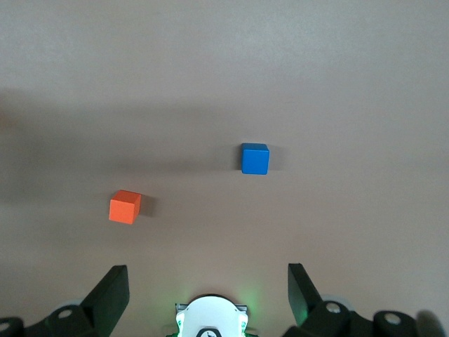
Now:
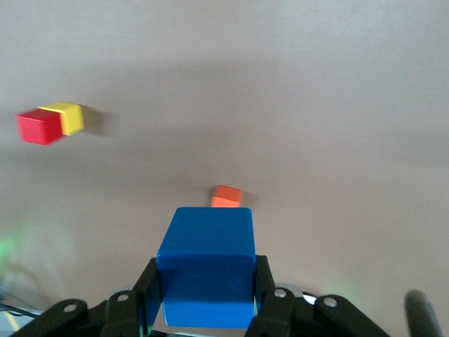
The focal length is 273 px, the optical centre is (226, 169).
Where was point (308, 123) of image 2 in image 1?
[193, 128]
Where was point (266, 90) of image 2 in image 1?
[153, 99]
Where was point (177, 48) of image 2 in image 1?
[68, 61]
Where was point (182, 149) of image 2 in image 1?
[80, 156]
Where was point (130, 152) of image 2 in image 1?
[28, 161]
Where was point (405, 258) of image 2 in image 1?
[295, 250]
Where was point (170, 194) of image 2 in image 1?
[72, 202]
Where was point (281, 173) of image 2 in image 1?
[175, 175]
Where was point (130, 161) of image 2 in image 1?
[28, 169]
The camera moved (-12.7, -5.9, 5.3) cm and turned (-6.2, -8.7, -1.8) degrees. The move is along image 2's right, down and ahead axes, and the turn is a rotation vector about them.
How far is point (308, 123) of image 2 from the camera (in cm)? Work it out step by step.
Same point in image 1: (193, 128)
Lens distortion: small
Without the rotation = (193, 128) rotated by (6.2, 8.7, 1.8) degrees = (236, 97)
Shift in x = 236 - 308 = -72 px
Pixels from centre = 236 - 226 = 10 px
Depth = (focal length · move right - pixels from centre · move ahead) / shift = (273 · (-12.7) - 10 · 5.3) / (-72) = (-3467.1 - 53) / (-72) = -3520.1 / (-72) = 48.9 cm
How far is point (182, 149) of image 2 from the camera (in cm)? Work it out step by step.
Same point in image 1: (80, 156)
Lens distortion: small
Without the rotation = (80, 156) rotated by (6.2, 8.7, 1.8) degrees = (129, 124)
Shift in x = 129 - 182 = -53 px
Pixels from centre = 129 - 226 = -97 px
Depth = (focal length · move right - pixels from centre · move ahead) / shift = (273 · (-12.7) - (-97) · 5.3) / (-53) = (-3467.1 - (-514.1)) / (-53) = -2953 / (-53) = 55.7 cm
